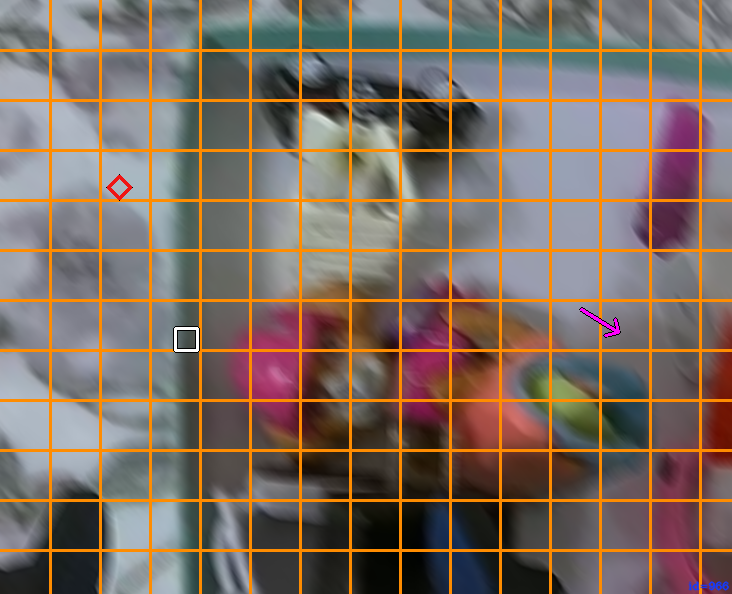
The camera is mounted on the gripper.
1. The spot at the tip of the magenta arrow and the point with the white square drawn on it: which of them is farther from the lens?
The spot at the tip of the magenta arrow.
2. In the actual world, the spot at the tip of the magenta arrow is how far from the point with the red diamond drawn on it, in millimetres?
Approx. 180 mm.
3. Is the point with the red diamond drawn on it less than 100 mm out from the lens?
No.
